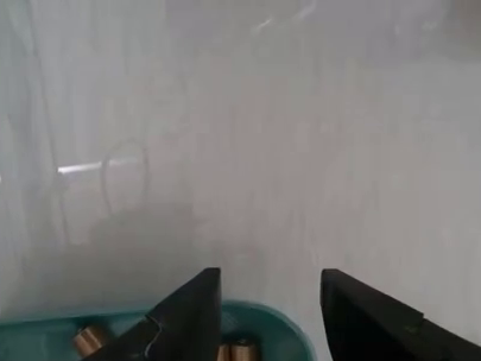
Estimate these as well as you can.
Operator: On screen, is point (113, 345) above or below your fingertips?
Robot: below
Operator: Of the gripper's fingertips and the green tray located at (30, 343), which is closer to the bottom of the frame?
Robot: the green tray located at (30, 343)
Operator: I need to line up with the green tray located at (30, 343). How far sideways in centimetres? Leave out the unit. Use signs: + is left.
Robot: +10.7
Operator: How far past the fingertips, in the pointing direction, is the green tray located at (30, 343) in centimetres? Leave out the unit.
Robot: 5.2
